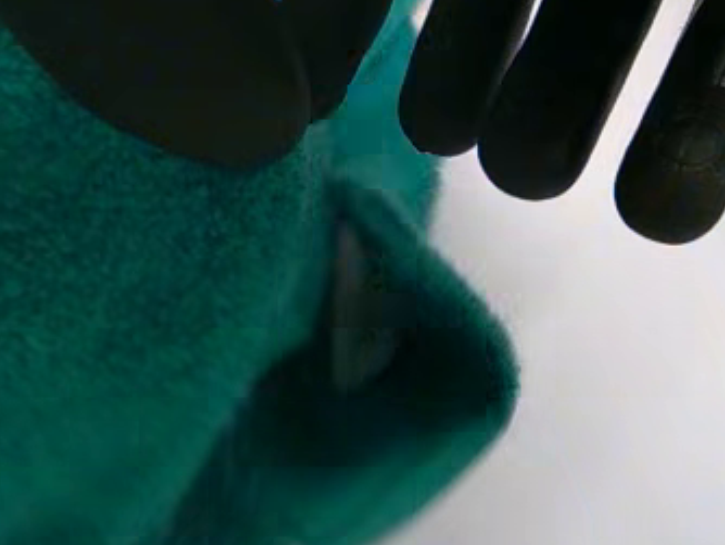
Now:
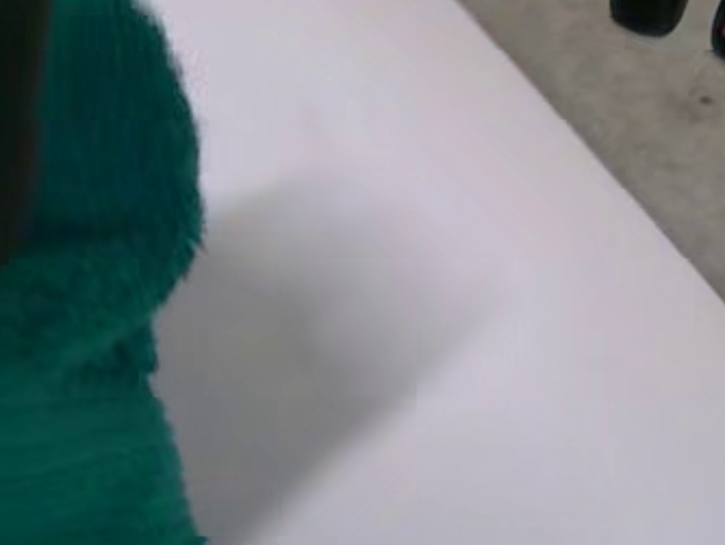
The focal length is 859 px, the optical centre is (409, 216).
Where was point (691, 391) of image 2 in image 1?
out of view
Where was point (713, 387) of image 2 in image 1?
out of view
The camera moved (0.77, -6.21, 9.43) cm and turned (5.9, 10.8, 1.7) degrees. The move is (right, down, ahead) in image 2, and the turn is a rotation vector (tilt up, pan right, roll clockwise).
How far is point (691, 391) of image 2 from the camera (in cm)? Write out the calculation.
Same point in image 1: out of view, so can't triangulate
Estimated depth ≈ 46.5 cm
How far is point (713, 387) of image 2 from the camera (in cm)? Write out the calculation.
Same point in image 1: out of view, so can't triangulate
Estimated depth ≈ 48.2 cm
